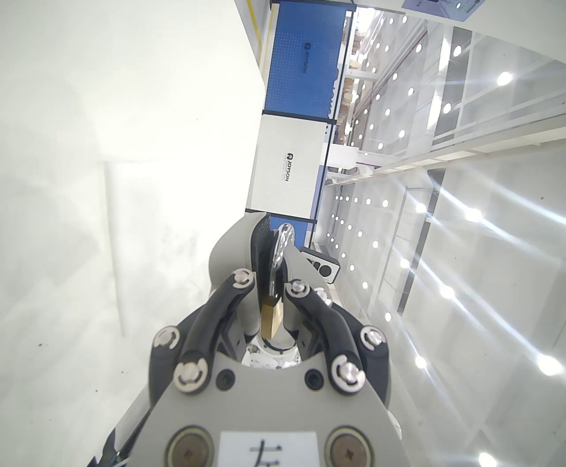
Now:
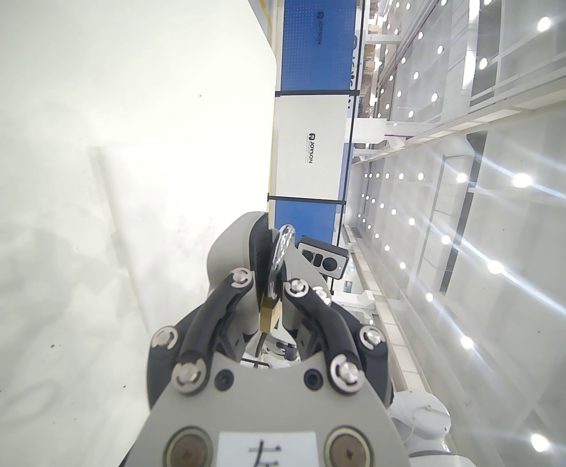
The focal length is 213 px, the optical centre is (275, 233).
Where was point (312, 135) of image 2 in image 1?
[290, 155]
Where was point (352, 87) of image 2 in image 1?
[330, 115]
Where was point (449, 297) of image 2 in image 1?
[405, 318]
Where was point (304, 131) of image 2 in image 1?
[283, 150]
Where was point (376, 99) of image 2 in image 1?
[350, 128]
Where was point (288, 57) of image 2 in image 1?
[274, 80]
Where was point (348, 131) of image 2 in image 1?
[324, 155]
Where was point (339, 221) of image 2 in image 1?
[309, 239]
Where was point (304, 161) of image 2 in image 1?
[280, 178]
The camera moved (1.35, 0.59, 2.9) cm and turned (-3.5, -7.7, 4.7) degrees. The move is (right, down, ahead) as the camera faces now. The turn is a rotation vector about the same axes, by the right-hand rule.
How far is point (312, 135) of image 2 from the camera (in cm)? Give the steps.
In image 1: (290, 155)
Lens distortion: small
Corrected for the turn = (290, 155) rotated by (3.5, 7.7, -4.7) degrees = (313, 136)
Disparity in x = 313 - 312 = 1 px, too small to triangulate
Estimated depth ≈ 282.8 cm
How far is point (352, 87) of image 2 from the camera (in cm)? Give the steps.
In image 1: (330, 115)
Lens distortion: small
Corrected for the turn = (330, 115) rotated by (3.5, 7.7, -4.7) degrees = (353, 86)
Disparity in x = 353 - 352 = 1 px, too small to triangulate
Estimated depth ≈ 254.8 cm
